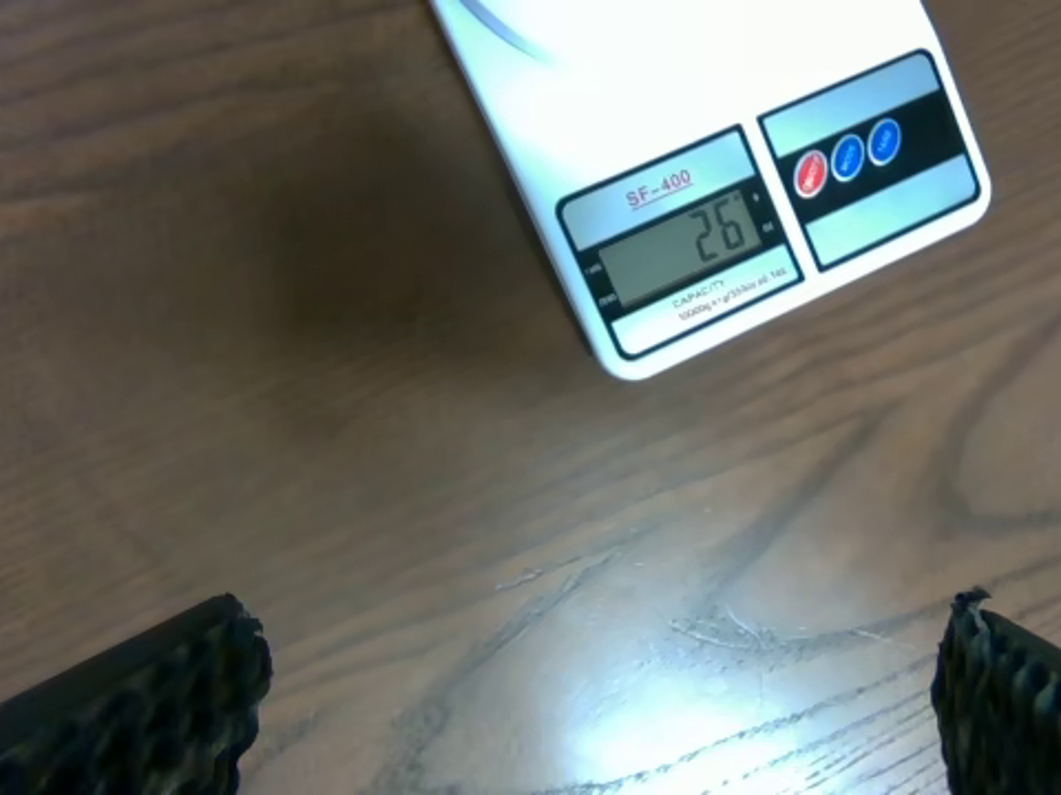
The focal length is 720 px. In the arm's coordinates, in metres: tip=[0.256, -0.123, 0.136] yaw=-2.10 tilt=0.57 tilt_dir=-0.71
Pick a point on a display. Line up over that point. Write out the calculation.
Display: pixel (701, 239)
Going straight down, the gripper lands at: (551, 543)
Gap right in the picture ≈ 0.045 m
Gap up in the picture ≈ 0.099 m
Picture right, in the arm's axes = (cos(yaw), sin(yaw)) = (cos(-2.10), sin(-2.10)) = (-0.505, -0.863)
Picture up, in the arm's axes = (-sin(yaw), cos(yaw)) = (0.863, -0.505)
Move = gap right · picture right + gap up · picture up = 0.045 · (-0.505, -0.863) + 0.099 · (0.863, -0.505) = (0.063, -0.089) m
New position = tip + move = (0.256, -0.123) + (0.063, -0.089) = (0.319, -0.212) m
Length of the move = √(0.063² + (-0.089)²) = 0.109 m
Lined up before moving (within 0.02 m)? 0.109 ≥ 0.02, so no
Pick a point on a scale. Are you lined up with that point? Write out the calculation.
Scale: pixel (737, 135)
Going straight down, the gripper lands at: (551, 543)
Gap right in the picture ≈ 0.056 m
Gap up in the picture ≈ 0.134 m
Picture right, in the arm's axes = (cos(yaw), sin(yaw)) = (cos(-2.10), sin(-2.10)) = (-0.505, -0.863)
Picture up, in the arm's axes = (-sin(yaw), cos(yaw)) = (0.863, -0.505)
Move = gap right · picture right + gap up · picture up = 0.056 · (-0.505, -0.863) + 0.134 · (0.863, -0.505) = (0.087, -0.116) m
New position = tip + move = (0.256, -0.123) + (0.087, -0.116) = (0.343, -0.239) m
Length of the move = √(0.087² + (-0.116)²) = 0.145 m
Lined up (within 0.02 m)? 0.145 ≥ 0.02, so no
